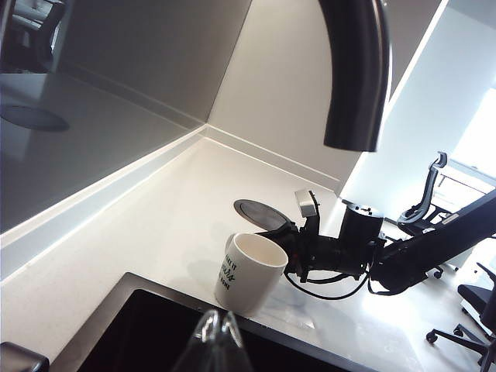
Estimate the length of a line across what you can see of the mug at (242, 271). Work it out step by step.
Physical span: about 8.1 cm
Edge pixels: (221, 263), (275, 285)
Apparent span = sqrt((275 - 221)^2 + (285 - 263)^2) = 58 px
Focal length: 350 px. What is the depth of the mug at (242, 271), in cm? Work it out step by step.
Depth = focal length * physical span / apparent span = 350 * 8.1 / 58 = 48.9 cm
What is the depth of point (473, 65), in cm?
339.0
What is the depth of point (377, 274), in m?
0.572
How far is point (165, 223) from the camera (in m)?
0.654
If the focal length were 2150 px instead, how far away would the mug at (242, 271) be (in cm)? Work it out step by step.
Depth = focal length * physical span / apparent span = 2150 * 8.1 / 58 = 300.3 cm
